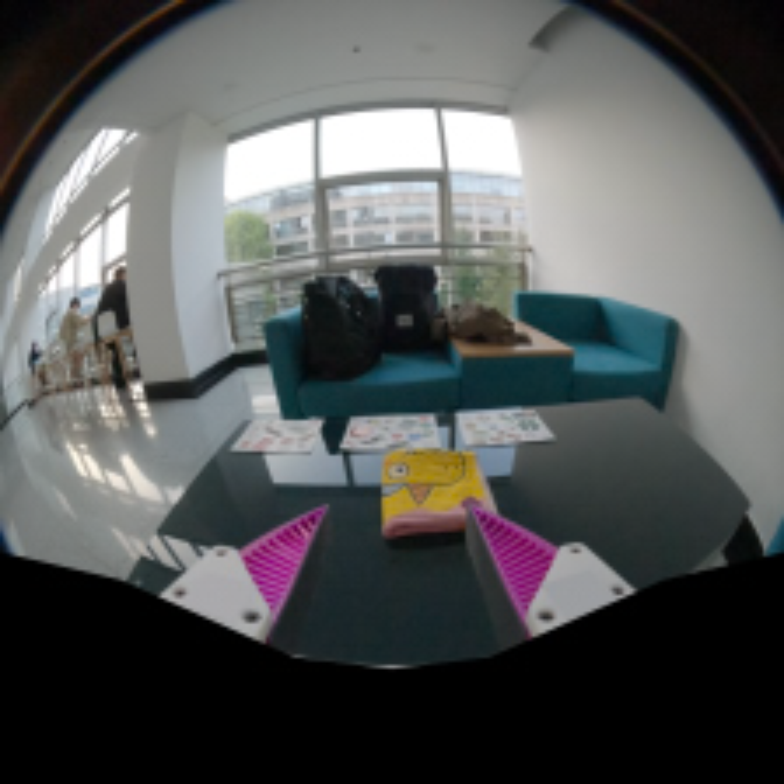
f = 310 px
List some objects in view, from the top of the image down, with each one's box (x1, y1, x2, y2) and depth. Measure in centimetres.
- black backpack: [374, 266, 438, 354]; 140.5 cm
- black backpack: [301, 276, 382, 382]; 106.1 cm
- teal sofa: [514, 290, 679, 410]; 132.5 cm
- brown cloth bag: [444, 301, 532, 346]; 111.2 cm
- teal sofa: [266, 308, 458, 420]; 107.7 cm
- white printed paper: [458, 410, 553, 448]; 67.9 cm
- white printed paper: [340, 413, 441, 452]; 70.5 cm
- white printed paper: [231, 420, 322, 455]; 70.9 cm

